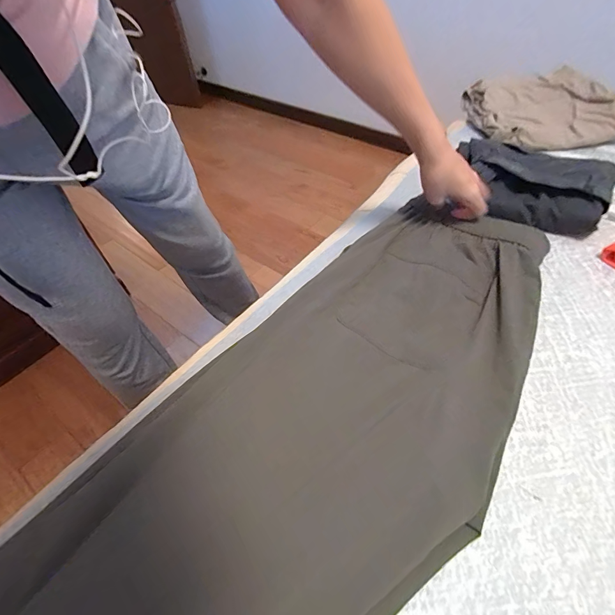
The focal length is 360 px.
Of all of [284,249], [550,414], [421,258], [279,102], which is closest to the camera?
[550,414]

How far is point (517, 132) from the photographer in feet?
2.286

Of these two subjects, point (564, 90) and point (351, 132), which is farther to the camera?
point (351, 132)

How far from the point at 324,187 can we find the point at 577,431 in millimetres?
1480

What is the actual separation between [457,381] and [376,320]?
4.62 inches

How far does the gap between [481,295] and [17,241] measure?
60.0cm

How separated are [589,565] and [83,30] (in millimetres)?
696

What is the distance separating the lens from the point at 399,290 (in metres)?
0.477

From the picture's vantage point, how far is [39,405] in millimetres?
1036

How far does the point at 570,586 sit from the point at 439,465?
126mm

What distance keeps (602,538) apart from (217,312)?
800 millimetres

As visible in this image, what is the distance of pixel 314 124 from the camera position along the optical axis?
217.9 centimetres

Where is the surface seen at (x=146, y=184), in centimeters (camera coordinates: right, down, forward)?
(-24.9, -19.2, 56.5)

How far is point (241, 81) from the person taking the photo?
2.292m

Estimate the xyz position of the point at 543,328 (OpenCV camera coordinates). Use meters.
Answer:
(0.298, 0.026, 0.450)

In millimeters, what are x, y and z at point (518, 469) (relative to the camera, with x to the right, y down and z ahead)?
(204, 156, 349)

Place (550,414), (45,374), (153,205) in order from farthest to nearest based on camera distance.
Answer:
(45,374) → (153,205) → (550,414)

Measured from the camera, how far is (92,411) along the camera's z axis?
1.030 metres

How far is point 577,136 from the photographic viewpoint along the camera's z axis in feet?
2.320

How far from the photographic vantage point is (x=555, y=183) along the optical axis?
0.539m

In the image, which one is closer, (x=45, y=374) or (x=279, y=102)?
(x=45, y=374)

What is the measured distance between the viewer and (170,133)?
58.7 cm

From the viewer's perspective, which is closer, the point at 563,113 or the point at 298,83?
the point at 563,113
